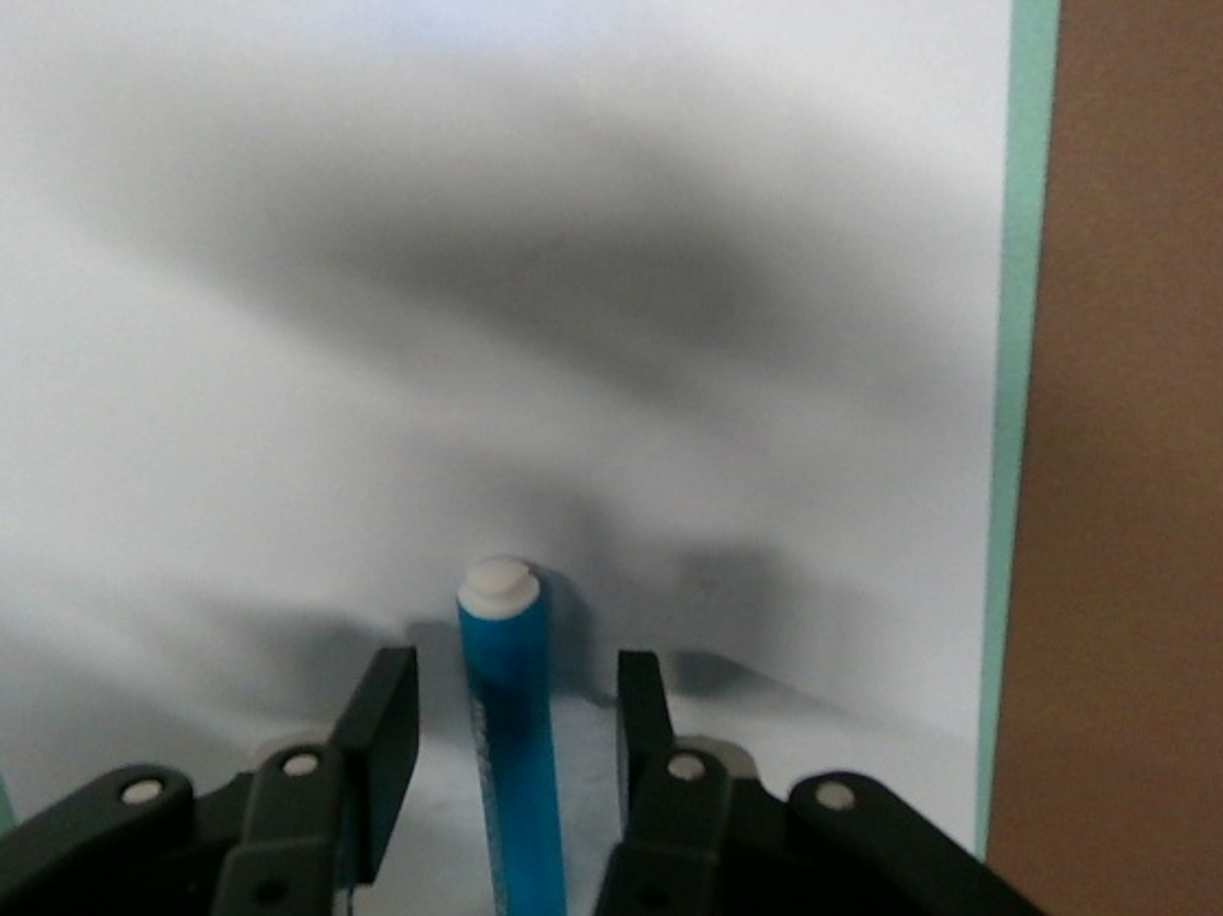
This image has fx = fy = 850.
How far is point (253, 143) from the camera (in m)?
0.14
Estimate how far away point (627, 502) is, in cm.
16.0
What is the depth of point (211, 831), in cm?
11.0
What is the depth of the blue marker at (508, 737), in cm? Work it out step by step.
Real size: about 1.5 cm
Edges: (477, 739), (553, 735)
Size in pixels = sqrt((553 - 477)^2 + (739 - 735)^2) = 76 px
Depth = focal length * real size / size in pixels = 850 * 1.5 / 76 = 16.8 cm
